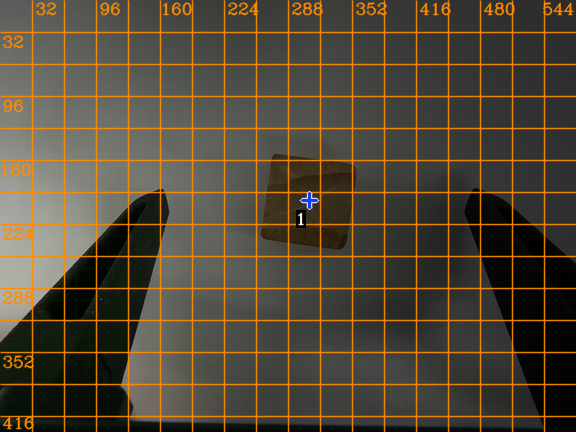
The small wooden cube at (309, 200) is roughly 0.024 meters across.
